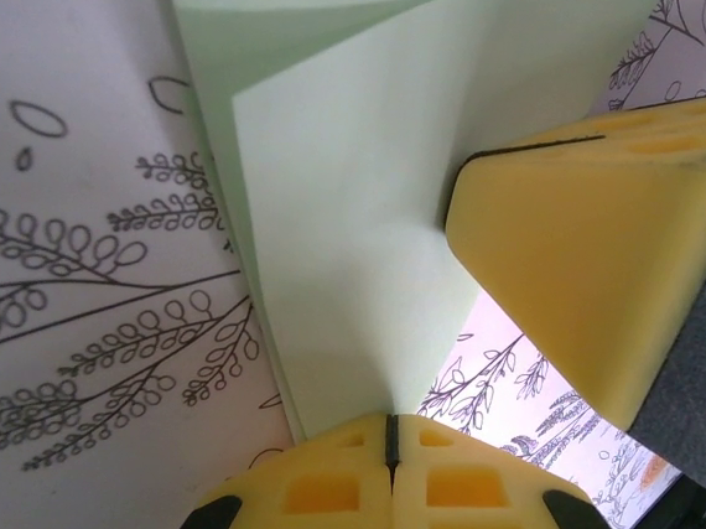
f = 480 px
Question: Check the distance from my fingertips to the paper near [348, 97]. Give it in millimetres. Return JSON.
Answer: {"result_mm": 64}

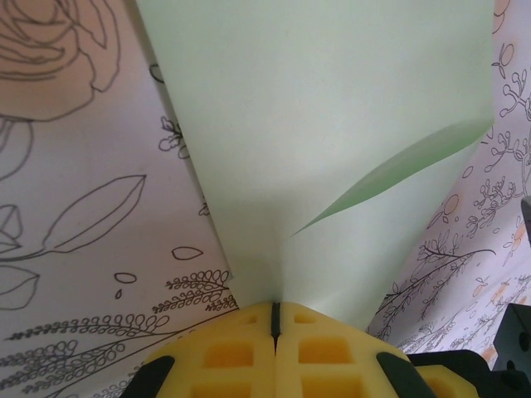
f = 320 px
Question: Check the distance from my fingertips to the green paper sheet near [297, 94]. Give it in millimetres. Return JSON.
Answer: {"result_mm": 62}

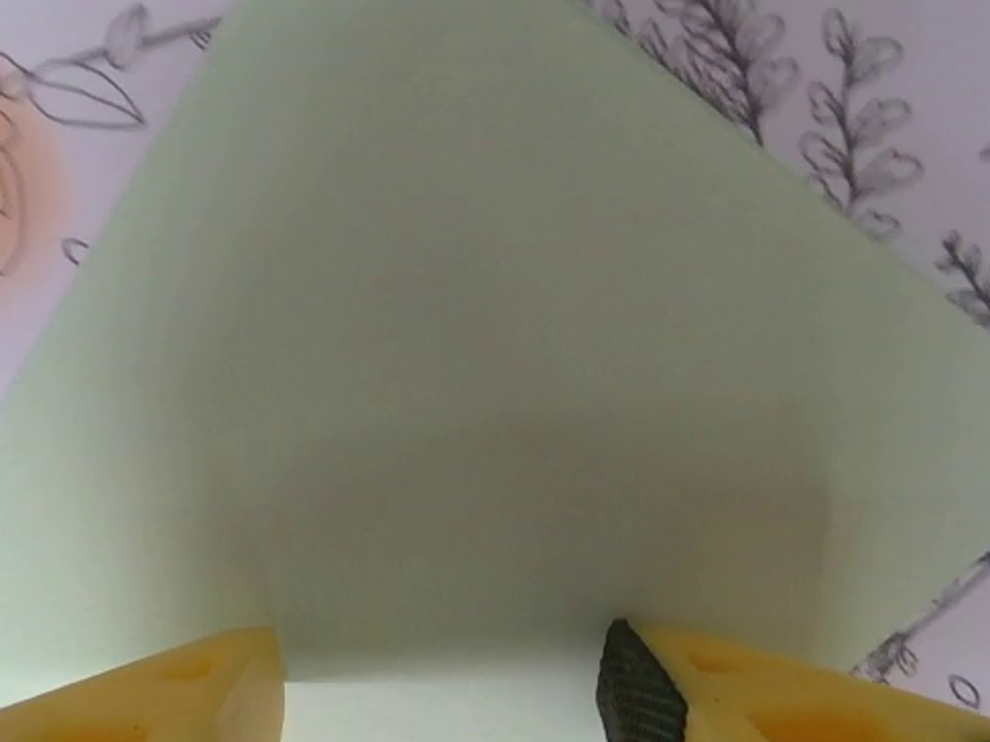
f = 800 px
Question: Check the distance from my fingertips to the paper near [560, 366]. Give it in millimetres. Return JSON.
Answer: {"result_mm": 38}

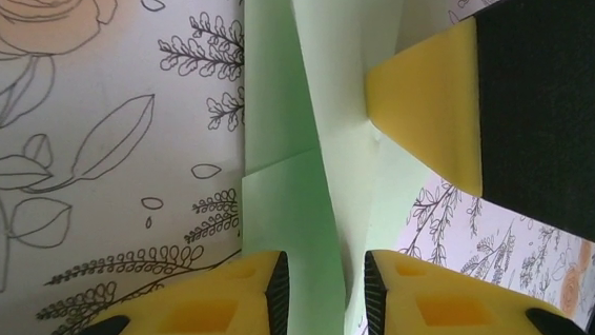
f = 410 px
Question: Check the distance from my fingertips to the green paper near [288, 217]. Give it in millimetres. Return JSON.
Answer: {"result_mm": 19}

